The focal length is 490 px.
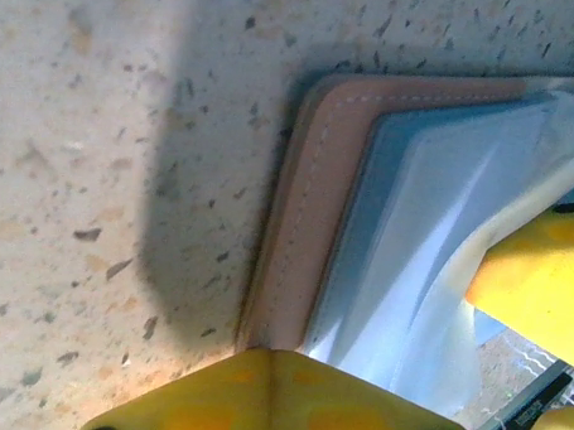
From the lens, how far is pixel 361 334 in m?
0.104

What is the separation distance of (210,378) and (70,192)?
0.128 ft

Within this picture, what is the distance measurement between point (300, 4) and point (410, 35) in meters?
0.025

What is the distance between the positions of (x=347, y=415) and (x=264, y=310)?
22mm

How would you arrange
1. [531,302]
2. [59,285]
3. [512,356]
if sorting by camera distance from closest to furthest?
[59,285] < [531,302] < [512,356]

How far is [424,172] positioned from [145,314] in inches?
2.01

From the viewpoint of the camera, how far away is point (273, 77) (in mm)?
64

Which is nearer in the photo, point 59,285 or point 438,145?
point 59,285

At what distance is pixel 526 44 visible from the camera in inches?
4.15

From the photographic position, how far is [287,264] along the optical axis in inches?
3.23

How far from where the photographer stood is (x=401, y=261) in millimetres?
98

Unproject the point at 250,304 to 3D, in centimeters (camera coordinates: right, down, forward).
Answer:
(-0.6, 1.5, 8.5)

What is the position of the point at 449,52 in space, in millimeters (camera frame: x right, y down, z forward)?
(29, -29, 88)

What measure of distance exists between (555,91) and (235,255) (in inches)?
3.56

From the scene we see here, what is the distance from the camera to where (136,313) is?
7.0 cm

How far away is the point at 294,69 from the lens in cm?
6.6

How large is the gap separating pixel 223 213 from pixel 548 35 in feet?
0.286

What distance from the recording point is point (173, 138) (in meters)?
0.059

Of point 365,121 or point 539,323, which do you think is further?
point 539,323

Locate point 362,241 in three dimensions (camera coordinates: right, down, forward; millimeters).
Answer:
(13, 5, 87)

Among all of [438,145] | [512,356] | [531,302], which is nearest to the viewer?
[438,145]

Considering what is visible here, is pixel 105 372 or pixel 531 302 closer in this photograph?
pixel 105 372

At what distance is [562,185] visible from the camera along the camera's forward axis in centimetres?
14.9
